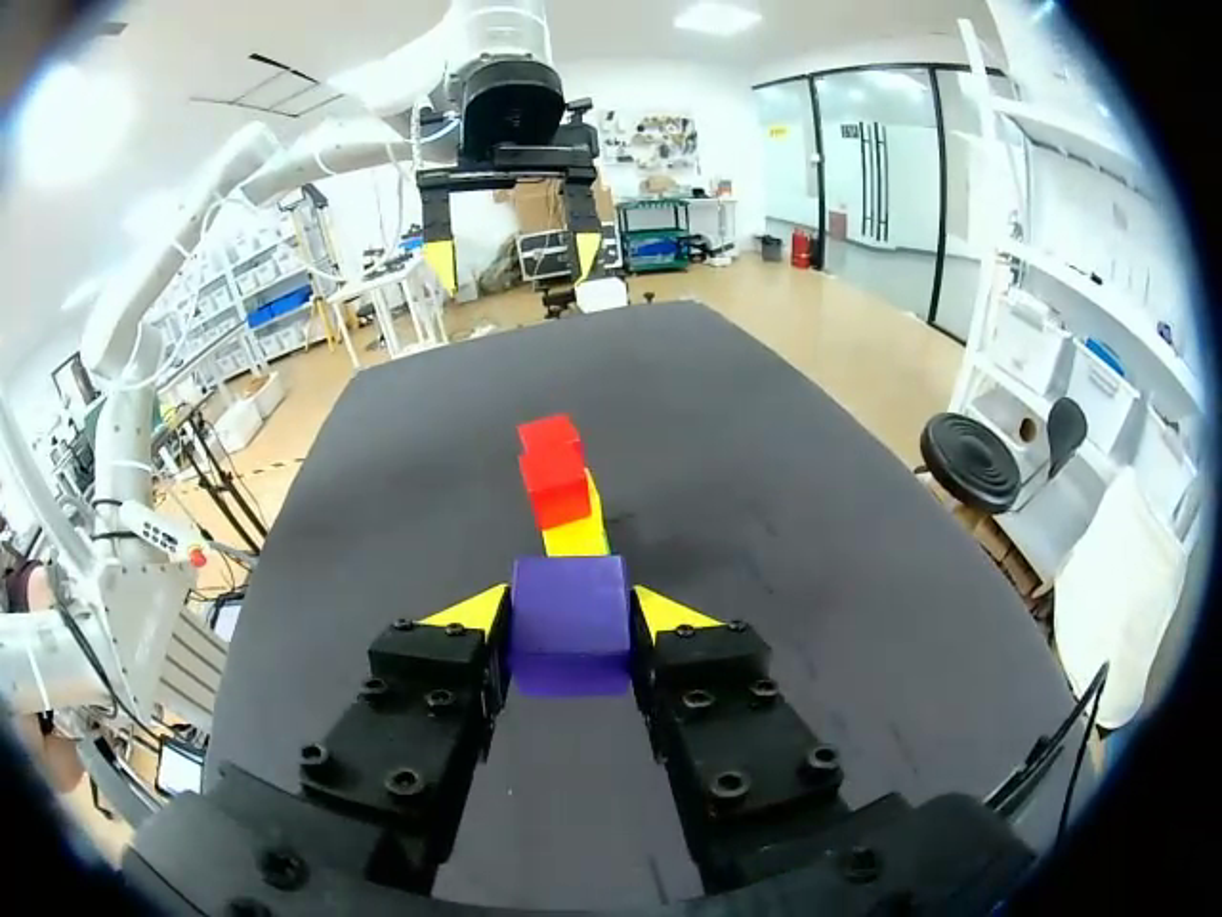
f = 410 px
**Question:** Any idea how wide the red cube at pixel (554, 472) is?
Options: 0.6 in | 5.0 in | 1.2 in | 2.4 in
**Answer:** 1.2 in

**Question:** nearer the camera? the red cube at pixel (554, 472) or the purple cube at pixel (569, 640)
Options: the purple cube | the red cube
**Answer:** the purple cube

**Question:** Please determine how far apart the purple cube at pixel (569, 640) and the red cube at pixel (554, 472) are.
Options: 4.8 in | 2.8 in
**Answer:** 4.8 in

